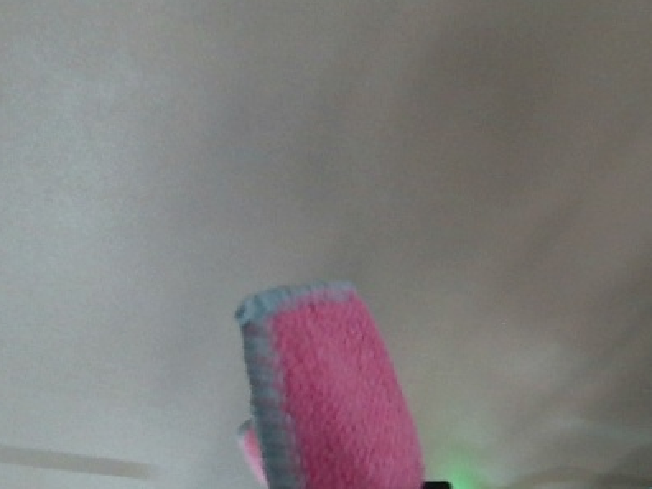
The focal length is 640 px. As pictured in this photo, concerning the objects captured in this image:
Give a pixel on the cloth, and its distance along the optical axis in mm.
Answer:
(344, 443), 128 mm

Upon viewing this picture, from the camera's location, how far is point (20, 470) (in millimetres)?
675

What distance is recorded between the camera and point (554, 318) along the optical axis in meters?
0.562

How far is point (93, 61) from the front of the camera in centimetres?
39.8

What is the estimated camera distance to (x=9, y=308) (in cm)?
52.4

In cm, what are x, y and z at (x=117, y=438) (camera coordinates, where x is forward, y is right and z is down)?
(64.9, -20.4, 19.3)

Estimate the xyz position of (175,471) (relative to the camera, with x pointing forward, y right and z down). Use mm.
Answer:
(695, -160, 245)

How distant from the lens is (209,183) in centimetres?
45.6

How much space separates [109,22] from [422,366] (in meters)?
0.386

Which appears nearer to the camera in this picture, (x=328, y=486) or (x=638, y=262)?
(x=328, y=486)

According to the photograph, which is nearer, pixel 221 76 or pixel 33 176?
pixel 221 76

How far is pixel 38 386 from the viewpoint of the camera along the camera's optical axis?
58.8cm

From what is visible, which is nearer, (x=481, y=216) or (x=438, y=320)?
(x=481, y=216)

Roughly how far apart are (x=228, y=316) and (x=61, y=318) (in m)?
0.129

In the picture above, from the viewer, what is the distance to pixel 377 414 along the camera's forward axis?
137 mm

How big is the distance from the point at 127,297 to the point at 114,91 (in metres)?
0.177

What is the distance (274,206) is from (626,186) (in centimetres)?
26.7

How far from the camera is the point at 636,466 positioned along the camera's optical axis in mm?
752
